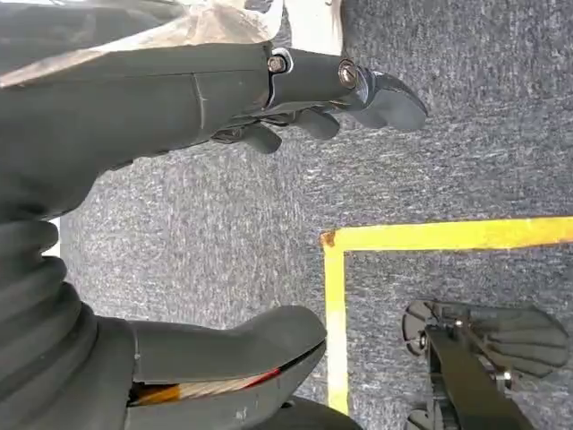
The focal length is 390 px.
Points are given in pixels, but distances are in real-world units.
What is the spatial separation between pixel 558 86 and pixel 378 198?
302 millimetres

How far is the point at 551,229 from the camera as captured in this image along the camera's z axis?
494mm

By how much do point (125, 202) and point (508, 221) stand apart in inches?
38.38

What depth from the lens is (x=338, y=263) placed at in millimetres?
699

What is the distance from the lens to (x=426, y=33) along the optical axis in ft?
2.02

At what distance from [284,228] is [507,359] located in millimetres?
444

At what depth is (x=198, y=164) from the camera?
0.95 meters

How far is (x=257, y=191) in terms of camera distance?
82.8 cm

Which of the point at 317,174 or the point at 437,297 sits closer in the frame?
the point at 437,297

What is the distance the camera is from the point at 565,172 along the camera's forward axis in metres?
0.49

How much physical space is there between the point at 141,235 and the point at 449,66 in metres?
0.86

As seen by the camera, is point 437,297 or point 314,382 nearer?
point 437,297

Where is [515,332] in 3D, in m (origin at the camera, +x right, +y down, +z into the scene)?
(0.308, 0.159, 0.497)

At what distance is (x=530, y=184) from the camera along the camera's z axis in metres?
0.51

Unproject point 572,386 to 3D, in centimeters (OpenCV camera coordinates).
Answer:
(37.1, 22.3, 47.1)

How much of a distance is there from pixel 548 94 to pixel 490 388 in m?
0.41

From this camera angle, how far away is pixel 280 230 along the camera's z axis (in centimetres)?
78.6

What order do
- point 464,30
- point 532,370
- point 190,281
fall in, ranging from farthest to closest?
point 190,281 → point 464,30 → point 532,370

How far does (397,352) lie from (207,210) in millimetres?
525

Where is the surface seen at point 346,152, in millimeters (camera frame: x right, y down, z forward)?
(108, -112, 698)

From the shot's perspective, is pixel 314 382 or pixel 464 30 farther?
pixel 314 382

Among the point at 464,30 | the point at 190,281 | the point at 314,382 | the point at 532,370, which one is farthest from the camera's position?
the point at 190,281

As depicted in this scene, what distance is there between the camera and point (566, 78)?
0.49 meters
